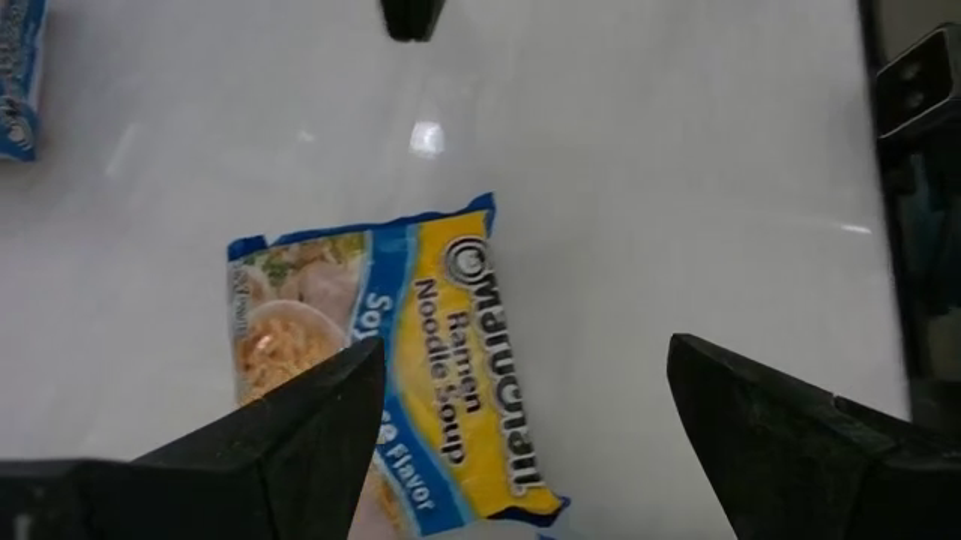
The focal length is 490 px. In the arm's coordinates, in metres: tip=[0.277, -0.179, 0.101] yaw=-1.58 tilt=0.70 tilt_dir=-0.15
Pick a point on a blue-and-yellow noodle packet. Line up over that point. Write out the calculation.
Blue-and-yellow noodle packet: pixel (392, 279)
Where the gripper would land: (488, 394)
Gap right in the image ≈ -0.038 m
Gap up in the image ≈ 0.045 m
Image right, in the arm's axes = (cos(yaw), sin(yaw)) = (cos(-1.58), sin(-1.58)) = (-0.009, -1.000)
Image up, in the arm's axes = (-sin(yaw), cos(yaw)) = (1.000, -0.009)
Move = gap right × image right + gap up × image up = -0.038 × (-0.009, -1.000) + 0.045 × (1.000, -0.009) = (0.045, 0.038) m
New position = tip + move = (0.277, -0.179) + (0.045, 0.038) = (0.322, -0.141) m
Distance to move = √(0.045² + 0.038²) = 0.059 m
Lined up before moving (within 0.02 m)? 0.059 ≥ 0.02, so no
